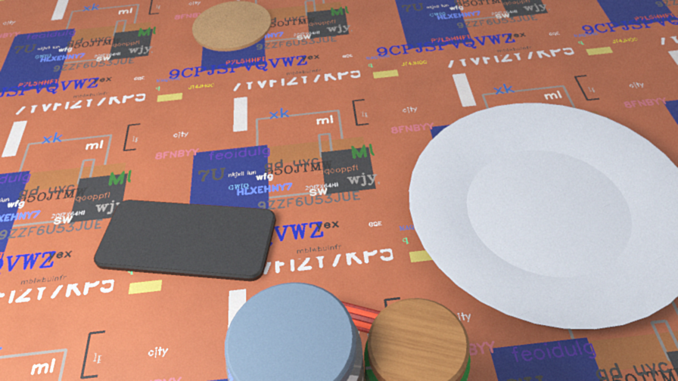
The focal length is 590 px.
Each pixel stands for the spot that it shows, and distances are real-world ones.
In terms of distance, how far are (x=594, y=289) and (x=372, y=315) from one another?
173 millimetres

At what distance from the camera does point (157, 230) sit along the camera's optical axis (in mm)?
519

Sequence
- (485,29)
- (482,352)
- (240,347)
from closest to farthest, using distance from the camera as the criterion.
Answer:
(240,347), (482,352), (485,29)

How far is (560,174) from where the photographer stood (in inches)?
21.16

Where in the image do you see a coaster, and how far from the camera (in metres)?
[231,26], 0.711 metres

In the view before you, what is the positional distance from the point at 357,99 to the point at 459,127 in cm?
11.7

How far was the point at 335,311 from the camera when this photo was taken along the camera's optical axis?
327mm

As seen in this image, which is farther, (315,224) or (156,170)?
(156,170)

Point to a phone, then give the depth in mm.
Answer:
[187,240], 511 mm

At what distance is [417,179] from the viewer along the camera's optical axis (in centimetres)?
52.8

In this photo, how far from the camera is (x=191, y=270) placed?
491 mm

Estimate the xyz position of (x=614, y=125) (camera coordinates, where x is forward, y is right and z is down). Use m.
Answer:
(0.555, 0.258, -0.061)

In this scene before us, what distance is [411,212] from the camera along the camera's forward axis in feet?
1.656

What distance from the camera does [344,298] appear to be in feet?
1.559

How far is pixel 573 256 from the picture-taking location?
48.3 cm

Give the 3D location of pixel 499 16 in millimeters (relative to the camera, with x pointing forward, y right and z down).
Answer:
(698, 189, -206)

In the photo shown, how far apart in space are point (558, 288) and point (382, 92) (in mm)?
275

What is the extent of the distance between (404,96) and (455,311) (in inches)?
9.89

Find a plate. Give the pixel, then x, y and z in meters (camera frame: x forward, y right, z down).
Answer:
[550,215], at (0.510, 0.182, 0.021)

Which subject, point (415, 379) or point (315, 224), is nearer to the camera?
point (415, 379)
